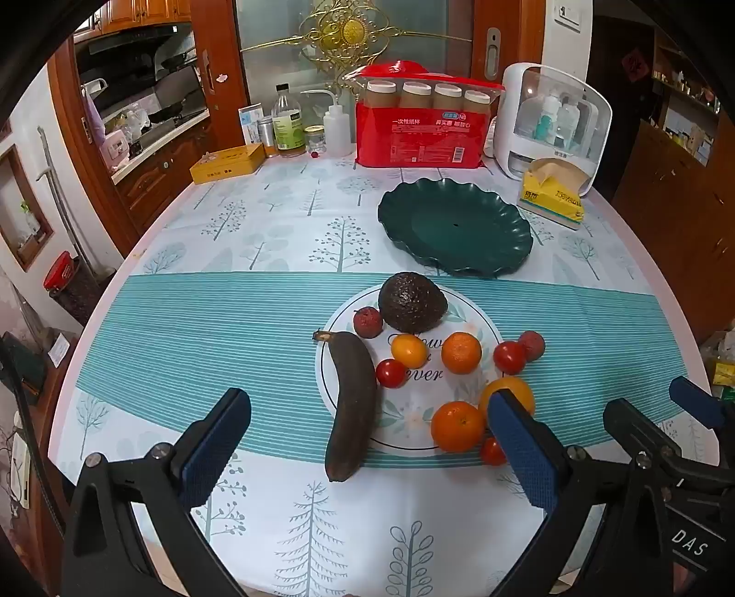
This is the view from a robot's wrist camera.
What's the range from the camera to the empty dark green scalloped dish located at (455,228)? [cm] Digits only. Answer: 40.3
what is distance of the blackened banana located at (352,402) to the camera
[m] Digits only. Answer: 0.225
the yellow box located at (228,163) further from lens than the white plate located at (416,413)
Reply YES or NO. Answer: YES
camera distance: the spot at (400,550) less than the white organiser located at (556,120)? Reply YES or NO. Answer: YES
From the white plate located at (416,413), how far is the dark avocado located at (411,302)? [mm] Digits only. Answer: 106
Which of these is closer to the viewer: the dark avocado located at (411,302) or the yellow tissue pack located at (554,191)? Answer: dark avocado
